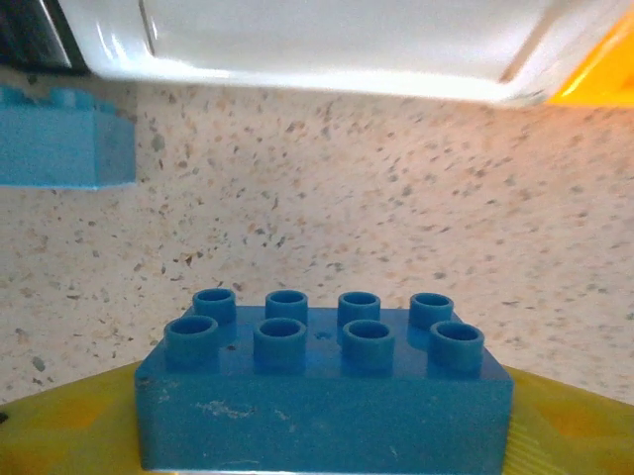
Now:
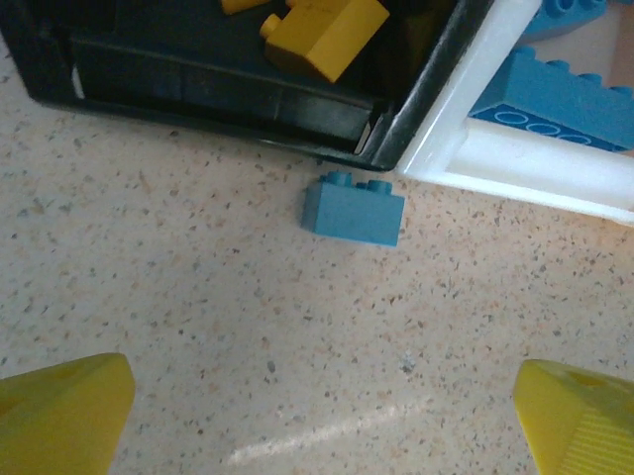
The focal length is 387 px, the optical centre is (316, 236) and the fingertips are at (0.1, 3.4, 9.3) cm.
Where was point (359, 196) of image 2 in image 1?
[10, 116]
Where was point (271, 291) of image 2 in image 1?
[11, 269]
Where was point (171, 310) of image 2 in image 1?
out of view
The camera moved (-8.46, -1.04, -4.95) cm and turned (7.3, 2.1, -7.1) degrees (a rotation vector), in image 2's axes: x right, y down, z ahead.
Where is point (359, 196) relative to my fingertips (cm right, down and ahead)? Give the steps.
Match in image 1: (10, 116)
Lens distortion: small
Without the rotation = (10, 116) rotated by (-7.3, -2.1, 7.1) degrees = (13, 129)
Disparity in x = 13 - 359 = -346 px
Pixels from centre = 13 - 316 = -303 px
Depth = (focal length * move right - pixels from centre * move ahead) / disparity = (387 * (-8.46) - (-303) * (-4.95)) / (-346) = (-3274.02 - 1499.85) / (-346) = -4773.87 / (-346) = 13.8 cm
Right of the camera = (x - centre x) * depth / focal length = (359 - 316) * 13.8 / 387 = 1.5 cm
Down from the camera = (y - centre y) * depth / focal length = (196 - 236) * 13.8 / 387 = -1.4 cm
From the fingertips = (right, down, depth) - fingertips = (1.5, -1.4, 13.8) - (0.1, 3.4, 9.3) = (1.4, -4.8, 4.5) cm
Would the fingertips close on that exact spot? no
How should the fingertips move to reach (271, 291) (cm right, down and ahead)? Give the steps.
Match in image 1: (11, 269)
Lens distortion: small
Without the rotation = (11, 269) rotated by (-7.3, -2.1, 7.1) degrees = (-22, 280)
Disparity in x = -22 - 271 = -293 px
Pixels from centre = -22 - 316 = -338 px
Depth = (focal length * move right - pixels from centre * move ahead) / disparity = (387 * (-8.46) - (-338) * (-4.95)) / (-293) = (-3274.02 - 1673.1) / (-293) = -4947.12 / (-293) = 16.9 cm
Right of the camera = (x - centre x) * depth / focal length = (271 - 316) * 16.9 / 387 = -2.0 cm
Down from the camera = (y - centre y) * depth / focal length = (291 - 236) * 16.9 / 387 = 2.4 cm
From the fingertips = (right, down, depth) - fingertips = (-2.0, 2.4, 16.9) - (0.1, 3.4, 9.3) = (-2.1, -1.0, 7.6) cm
Would the fingertips close on that exact spot? no
